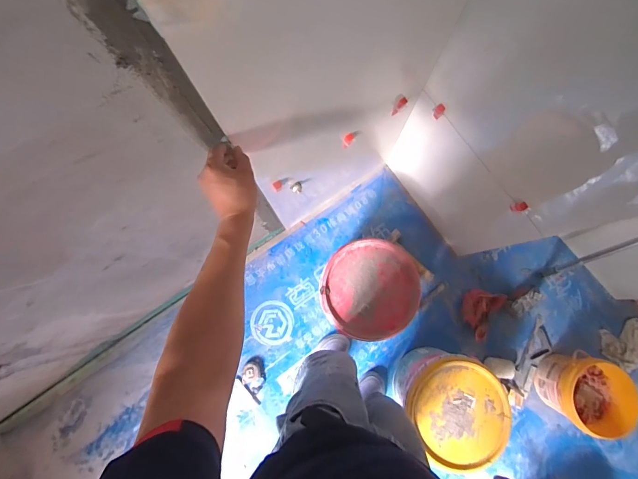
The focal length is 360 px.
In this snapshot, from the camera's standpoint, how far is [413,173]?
1.325 m

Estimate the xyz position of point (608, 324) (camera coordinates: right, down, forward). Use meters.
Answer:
(1.138, 0.334, 1.344)

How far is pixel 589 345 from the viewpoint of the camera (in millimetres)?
1339

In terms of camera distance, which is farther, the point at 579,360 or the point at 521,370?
the point at 521,370

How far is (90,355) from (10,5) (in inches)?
51.91

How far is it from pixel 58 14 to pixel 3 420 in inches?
58.43

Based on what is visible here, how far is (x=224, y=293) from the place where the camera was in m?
0.474

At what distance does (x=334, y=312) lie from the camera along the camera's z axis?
1089 millimetres

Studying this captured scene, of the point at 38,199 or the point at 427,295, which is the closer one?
the point at 38,199

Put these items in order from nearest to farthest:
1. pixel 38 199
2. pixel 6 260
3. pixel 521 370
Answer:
pixel 38 199 < pixel 6 260 < pixel 521 370

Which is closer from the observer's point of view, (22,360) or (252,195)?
(252,195)

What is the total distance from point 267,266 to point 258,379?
40.7 cm

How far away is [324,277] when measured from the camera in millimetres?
1103

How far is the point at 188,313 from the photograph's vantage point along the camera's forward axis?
44.6 centimetres

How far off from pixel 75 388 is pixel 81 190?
1132 millimetres

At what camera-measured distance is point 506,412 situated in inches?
40.68

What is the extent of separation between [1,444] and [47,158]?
135.3cm

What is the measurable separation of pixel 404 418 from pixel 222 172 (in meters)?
0.704

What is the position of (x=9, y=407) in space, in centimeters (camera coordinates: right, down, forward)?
(-94.5, 50.9, 120.4)

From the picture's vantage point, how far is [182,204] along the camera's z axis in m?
0.708

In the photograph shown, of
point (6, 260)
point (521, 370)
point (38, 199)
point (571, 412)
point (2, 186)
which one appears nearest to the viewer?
point (2, 186)

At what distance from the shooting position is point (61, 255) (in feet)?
2.032

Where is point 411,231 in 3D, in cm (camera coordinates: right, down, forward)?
(37.6, -3.4, 141.2)
